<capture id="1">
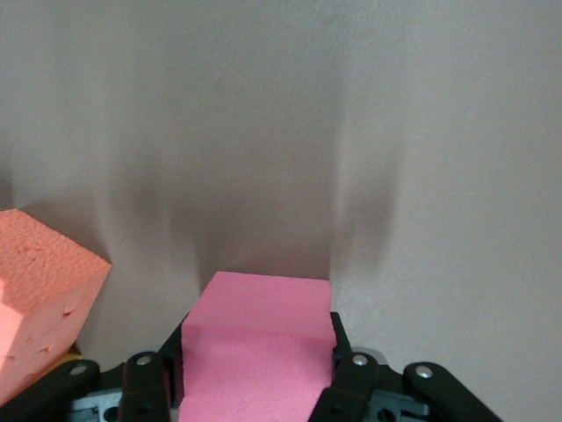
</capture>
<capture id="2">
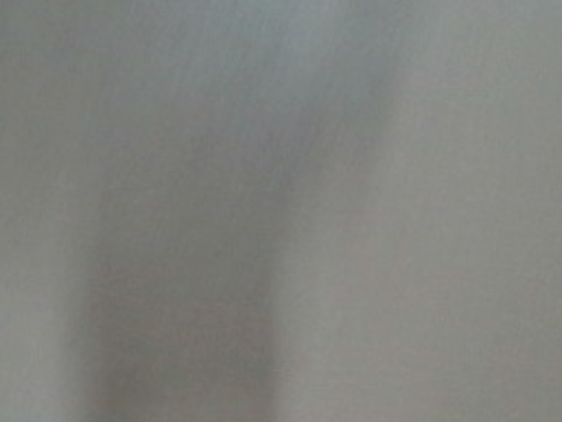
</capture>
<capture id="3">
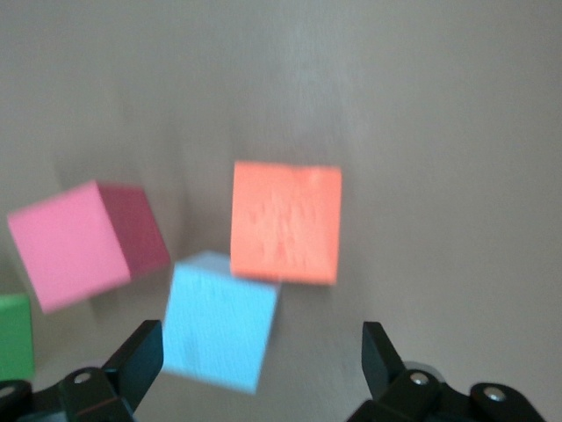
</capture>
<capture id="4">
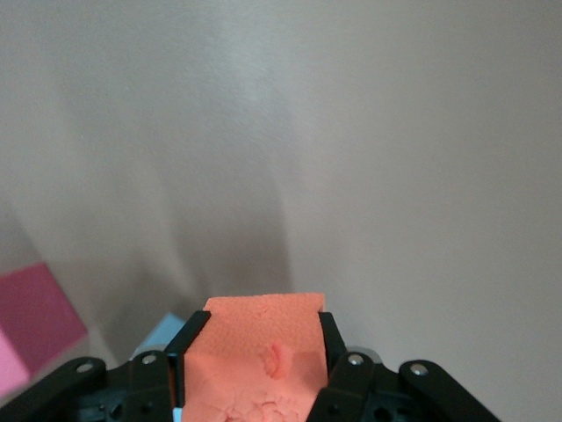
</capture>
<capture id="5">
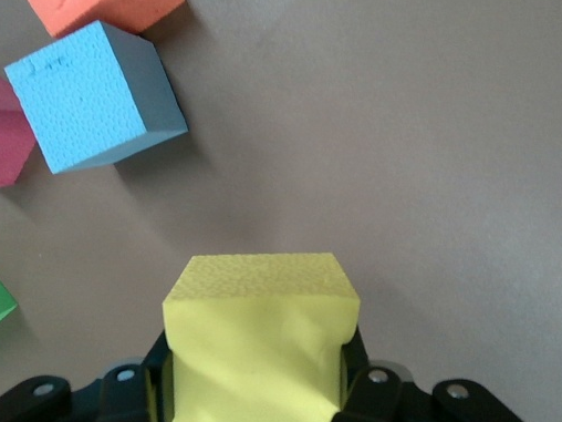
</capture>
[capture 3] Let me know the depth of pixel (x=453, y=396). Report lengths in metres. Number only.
0.104
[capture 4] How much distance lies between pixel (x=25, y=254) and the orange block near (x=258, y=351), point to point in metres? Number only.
0.198
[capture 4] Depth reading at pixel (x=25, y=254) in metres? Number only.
0.232
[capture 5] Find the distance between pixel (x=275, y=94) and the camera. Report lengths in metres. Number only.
0.264
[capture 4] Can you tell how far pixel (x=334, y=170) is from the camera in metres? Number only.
0.238
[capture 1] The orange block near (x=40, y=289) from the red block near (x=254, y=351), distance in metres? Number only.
0.097
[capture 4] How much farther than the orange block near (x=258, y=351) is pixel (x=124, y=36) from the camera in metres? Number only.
0.093
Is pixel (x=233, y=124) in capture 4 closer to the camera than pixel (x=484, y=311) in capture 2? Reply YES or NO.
YES
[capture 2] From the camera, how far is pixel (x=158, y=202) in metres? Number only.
0.254
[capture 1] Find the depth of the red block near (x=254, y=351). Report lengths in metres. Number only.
0.123
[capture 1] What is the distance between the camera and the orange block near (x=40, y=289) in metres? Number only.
0.144
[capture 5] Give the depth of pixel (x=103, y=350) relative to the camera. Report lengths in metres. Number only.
0.319
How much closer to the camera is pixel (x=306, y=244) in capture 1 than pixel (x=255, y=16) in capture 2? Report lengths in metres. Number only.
0.085
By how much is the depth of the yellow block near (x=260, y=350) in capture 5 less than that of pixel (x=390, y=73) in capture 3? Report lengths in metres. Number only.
0.104
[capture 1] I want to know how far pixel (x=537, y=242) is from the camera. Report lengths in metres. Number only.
0.167
